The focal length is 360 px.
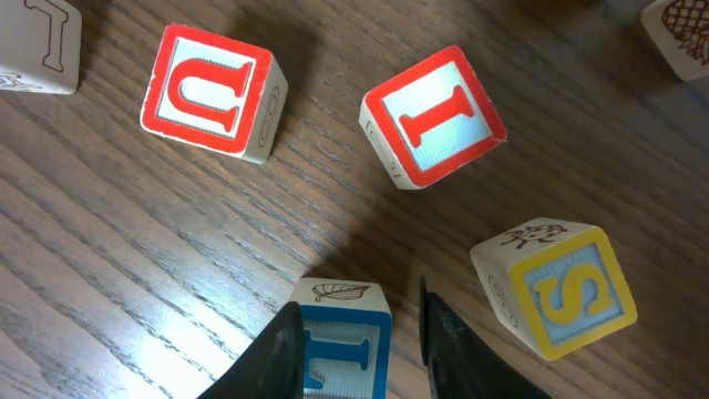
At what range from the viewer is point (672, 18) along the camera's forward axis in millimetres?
119

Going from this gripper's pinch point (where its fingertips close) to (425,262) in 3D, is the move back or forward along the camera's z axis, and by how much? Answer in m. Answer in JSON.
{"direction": "forward", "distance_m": 0.034}

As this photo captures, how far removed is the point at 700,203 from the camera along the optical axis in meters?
0.130

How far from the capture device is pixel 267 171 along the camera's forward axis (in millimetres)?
127

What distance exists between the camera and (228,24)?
12.5 cm

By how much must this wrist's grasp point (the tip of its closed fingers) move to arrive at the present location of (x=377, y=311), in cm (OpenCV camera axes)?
(0.7, -0.4, 0.2)

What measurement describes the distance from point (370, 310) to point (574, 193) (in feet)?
0.290

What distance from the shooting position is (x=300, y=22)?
126mm

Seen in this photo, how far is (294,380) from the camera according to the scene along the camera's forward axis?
0.084 metres

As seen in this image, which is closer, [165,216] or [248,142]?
[248,142]

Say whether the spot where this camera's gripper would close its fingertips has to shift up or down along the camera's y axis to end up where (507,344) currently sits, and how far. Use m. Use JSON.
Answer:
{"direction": "down", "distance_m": 0.018}

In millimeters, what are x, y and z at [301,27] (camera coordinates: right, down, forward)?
(-17, -60, 126)

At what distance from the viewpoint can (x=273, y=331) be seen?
7.7cm

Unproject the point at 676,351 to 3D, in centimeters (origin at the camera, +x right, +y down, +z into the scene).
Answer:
(12.0, 5.7, 13.1)

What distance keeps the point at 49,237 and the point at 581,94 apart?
7.74 inches

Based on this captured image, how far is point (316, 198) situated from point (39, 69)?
9.3 cm

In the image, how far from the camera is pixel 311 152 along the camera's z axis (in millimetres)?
127

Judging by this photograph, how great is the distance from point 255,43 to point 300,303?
90 mm

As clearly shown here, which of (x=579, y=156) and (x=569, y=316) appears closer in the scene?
(x=569, y=316)

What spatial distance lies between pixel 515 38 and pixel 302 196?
9.5 cm

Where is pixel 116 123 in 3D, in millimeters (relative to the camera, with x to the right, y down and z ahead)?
(-82, -26, 125)

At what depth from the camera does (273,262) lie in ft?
0.419

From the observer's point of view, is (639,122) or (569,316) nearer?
(569,316)

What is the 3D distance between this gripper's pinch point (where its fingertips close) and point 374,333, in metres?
0.007
